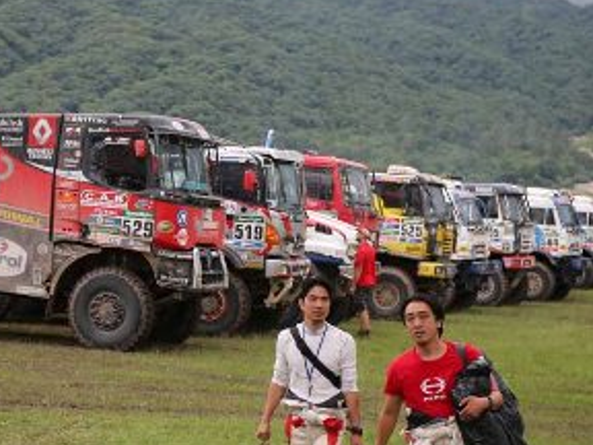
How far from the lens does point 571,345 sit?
921 inches

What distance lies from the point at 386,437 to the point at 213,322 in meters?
14.1

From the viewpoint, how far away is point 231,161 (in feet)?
70.9

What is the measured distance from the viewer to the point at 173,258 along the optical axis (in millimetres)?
17894

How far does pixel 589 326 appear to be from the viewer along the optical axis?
27869 mm

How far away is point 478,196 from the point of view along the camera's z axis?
31.8 meters

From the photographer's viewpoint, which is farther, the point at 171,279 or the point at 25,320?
the point at 25,320

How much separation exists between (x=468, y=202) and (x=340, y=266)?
7896 mm

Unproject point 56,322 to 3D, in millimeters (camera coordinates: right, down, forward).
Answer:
(-3950, 1644, 22493)

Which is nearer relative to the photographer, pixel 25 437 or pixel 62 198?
pixel 25 437

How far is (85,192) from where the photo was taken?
18099 mm

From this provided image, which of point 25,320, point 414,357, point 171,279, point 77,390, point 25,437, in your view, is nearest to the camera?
point 414,357

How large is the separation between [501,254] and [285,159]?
38.2 feet

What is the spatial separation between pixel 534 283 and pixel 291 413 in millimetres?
29107

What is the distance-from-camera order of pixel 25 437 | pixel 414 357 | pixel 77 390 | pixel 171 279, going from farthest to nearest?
pixel 171 279 → pixel 77 390 → pixel 25 437 → pixel 414 357

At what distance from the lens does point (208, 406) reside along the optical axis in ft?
46.3

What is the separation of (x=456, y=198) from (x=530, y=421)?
51.7ft

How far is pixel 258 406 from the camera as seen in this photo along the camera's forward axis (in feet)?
47.1

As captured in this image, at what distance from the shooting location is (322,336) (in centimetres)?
812

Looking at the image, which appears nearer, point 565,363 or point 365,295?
point 565,363

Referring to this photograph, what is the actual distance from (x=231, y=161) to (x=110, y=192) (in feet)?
12.7

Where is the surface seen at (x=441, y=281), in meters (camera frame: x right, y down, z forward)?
(2.85, 1.16, 27.58)

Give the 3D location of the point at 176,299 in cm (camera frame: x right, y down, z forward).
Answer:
(-165, 106, 1889)
